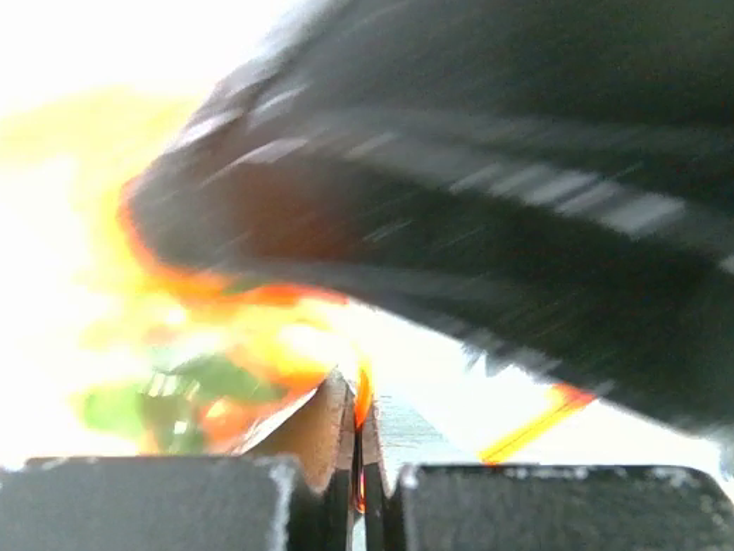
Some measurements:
* **camera range to the spot at (213, 197):** 7.3 centimeters
* **camera range to the spot at (251, 258):** 7.8 centimeters
* **depth reading for the spot at (626, 317):** 6.2 centimeters
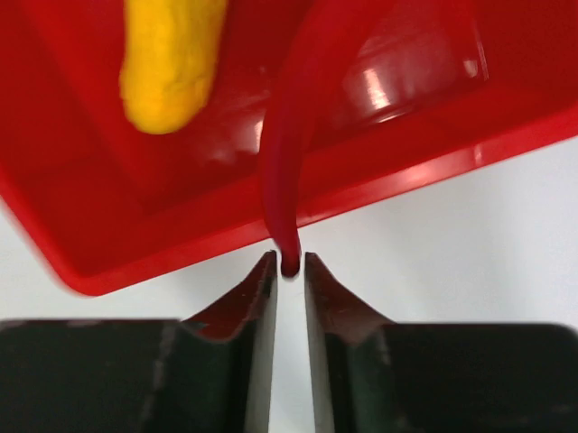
* **camera range to the spot at (84, 303):** 32.6 centimeters
* **camera range to the spot at (472, 184):** 26.4 centimeters
* **depth reading for the spot at (440, 54):** 22.7 centimeters
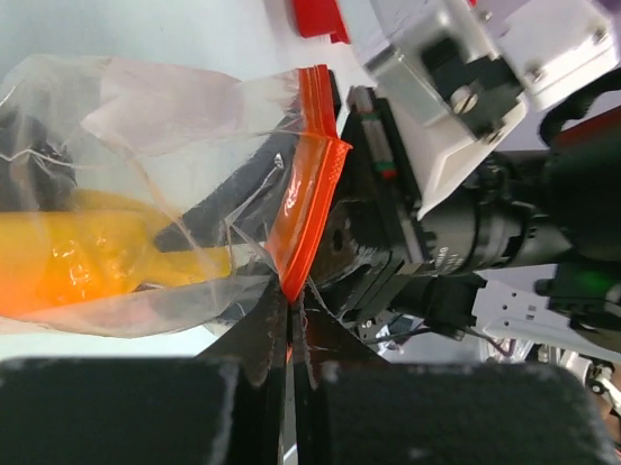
* **camera range to the spot at (552, 229):** 19.4 centimeters
* **camera range to the spot at (414, 137):** 16.2 centimeters
* **depth reading for the spot at (501, 199):** 19.0 centimeters
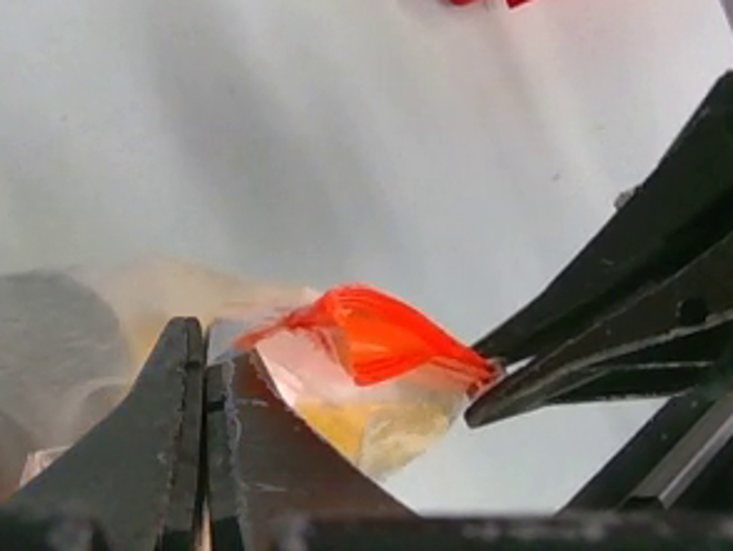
* **camera range to the spot at (382, 270):** 51.0 centimeters
* **camera range to the spot at (258, 123):** 46.7 centimeters
* **depth reading for the spot at (56, 193):** 39.1 centimeters
